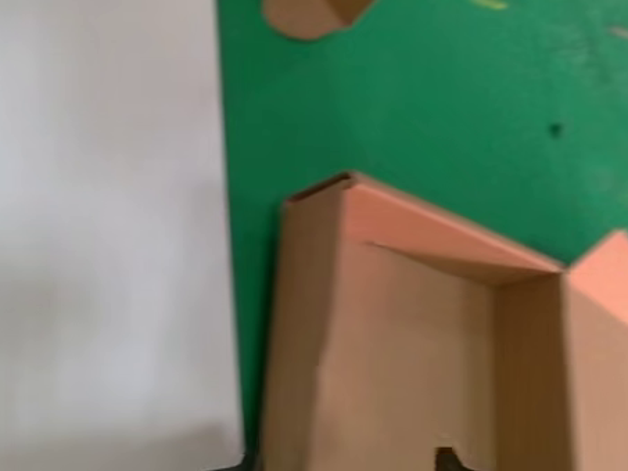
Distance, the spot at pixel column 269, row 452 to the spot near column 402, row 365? around 10.1 cm
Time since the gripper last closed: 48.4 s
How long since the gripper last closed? The gripper last closed 48.4 s ago.
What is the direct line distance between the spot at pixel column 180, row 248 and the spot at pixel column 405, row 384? around 14.6 cm
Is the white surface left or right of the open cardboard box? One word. Left
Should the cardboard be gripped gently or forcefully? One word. Gently
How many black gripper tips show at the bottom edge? Two tips
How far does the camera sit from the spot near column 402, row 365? around 30.6 cm
